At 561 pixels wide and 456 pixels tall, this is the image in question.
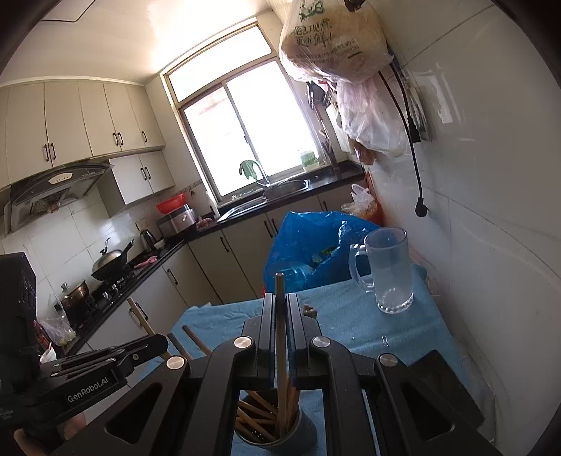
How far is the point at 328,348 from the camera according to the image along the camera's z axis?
0.225 ft

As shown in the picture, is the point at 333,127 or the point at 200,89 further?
the point at 200,89

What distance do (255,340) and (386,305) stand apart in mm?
379

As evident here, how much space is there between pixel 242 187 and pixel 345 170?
40.62 inches

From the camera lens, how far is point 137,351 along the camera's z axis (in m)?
0.119

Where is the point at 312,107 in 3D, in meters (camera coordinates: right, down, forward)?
(0.266, -0.997, 1.576)

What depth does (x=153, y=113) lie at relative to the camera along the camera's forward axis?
1816 mm

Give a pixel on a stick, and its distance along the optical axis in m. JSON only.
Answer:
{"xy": [280, 299], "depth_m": 0.113}

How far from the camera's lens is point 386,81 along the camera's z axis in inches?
15.71

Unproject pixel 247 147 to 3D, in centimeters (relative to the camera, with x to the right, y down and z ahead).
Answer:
(-31.4, -77.7, 197.2)

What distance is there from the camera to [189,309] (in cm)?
65.9

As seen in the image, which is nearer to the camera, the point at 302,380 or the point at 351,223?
the point at 302,380

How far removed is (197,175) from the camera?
6.624 ft

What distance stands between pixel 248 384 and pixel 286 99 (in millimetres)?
2081

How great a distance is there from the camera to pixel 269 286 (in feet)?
2.407

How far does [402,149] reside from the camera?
45.2 centimetres

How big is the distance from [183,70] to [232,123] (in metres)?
0.946

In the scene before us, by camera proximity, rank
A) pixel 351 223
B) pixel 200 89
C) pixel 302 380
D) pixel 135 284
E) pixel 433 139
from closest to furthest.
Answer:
1. pixel 302 380
2. pixel 433 139
3. pixel 351 223
4. pixel 135 284
5. pixel 200 89
